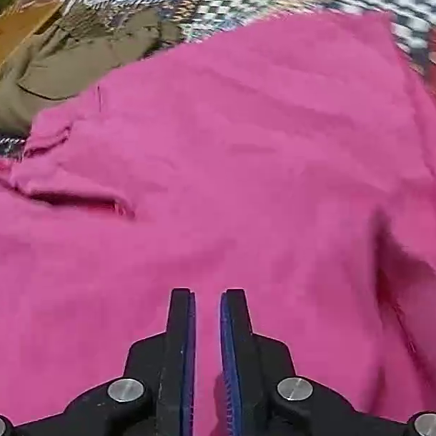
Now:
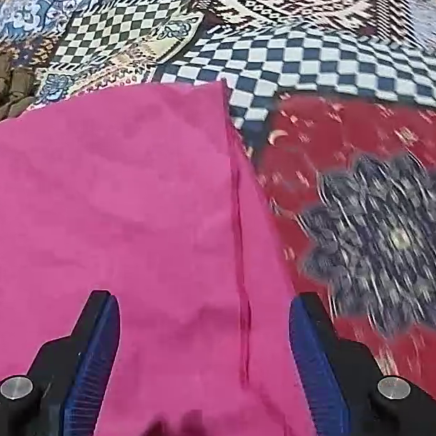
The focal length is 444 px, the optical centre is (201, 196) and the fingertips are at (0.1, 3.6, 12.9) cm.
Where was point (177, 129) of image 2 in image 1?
[354, 47]
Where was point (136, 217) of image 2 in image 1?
[327, 114]
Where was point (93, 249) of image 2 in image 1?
[291, 139]
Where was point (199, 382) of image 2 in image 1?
[410, 239]
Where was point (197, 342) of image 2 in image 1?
[406, 206]
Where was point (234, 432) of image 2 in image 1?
out of view
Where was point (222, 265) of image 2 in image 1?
[412, 150]
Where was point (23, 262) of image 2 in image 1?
[223, 152]
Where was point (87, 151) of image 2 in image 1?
[272, 65]
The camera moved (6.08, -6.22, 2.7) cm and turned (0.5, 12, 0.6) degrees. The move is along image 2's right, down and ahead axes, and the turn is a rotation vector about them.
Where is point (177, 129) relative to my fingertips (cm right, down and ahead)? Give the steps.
In image 1: (354, 47)
Lens distortion: too large to triangulate
Depth ≈ 27.5 cm
Right of the camera = (x - centre x) * depth / focal length = (177 - 201) * 27.5 / 444 = -1.5 cm
Down from the camera = (y - centre y) * depth / focal length = (129 - 196) * 27.5 / 444 = -4.1 cm
From the fingertips = (right, down, depth) - fingertips = (-1.5, -4.1, 27.5) - (0.1, 3.6, 12.9) = (-1.6, -7.7, 14.6) cm
Between the fingers? no
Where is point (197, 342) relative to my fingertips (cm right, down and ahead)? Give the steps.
In image 1: (406, 206)
Lens distortion: noticeable, but triangulation still works here
Without the rotation = (406, 206) rotated by (-0.5, -12, -0.6) degrees = (302, 208)
Parallax in y = 208 - 342 = -134 px
Pixels from centre = 208 - 196 = 12 px
Depth = (focal length * move down - pixels from centre * move ahead) / parallax = (444 * (-6.22) - 12 * 2.7) / (-134) = (-2761.68 - 32.4) / (-134) = -2794.08 / (-134) = 20.9 cm
Right of the camera ≈ -0.2 cm
Down from the camera ≈ 7.1 cm
From the fingertips = (right, down, depth) - fingertips = (-0.2, 7.1, 20.9) - (0.1, 3.6, 12.9) = (-0.3, 3.5, 8.0) cm
Between the fingers? no
